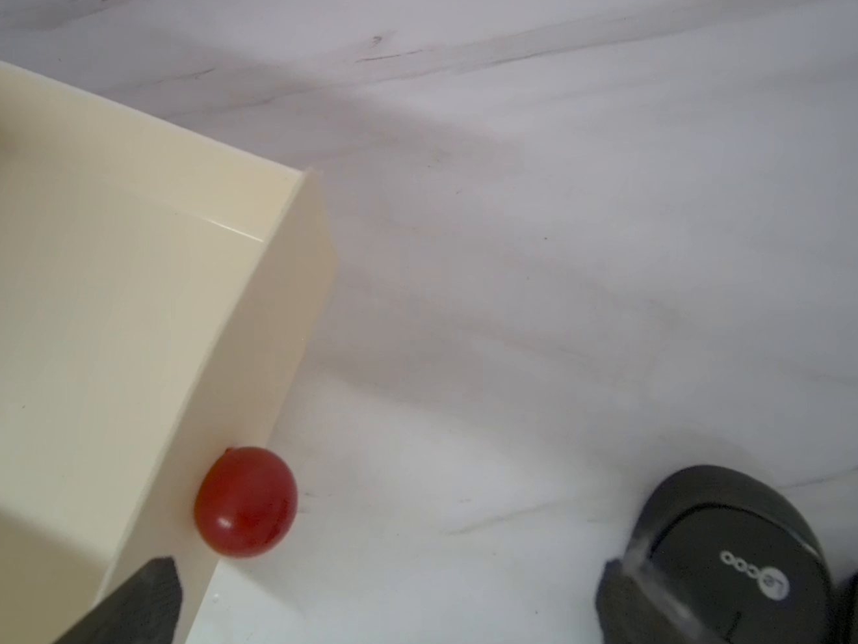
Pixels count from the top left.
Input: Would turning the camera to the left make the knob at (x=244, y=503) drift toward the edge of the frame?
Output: no
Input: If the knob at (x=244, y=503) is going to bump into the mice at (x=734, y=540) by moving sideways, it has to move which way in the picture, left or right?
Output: right
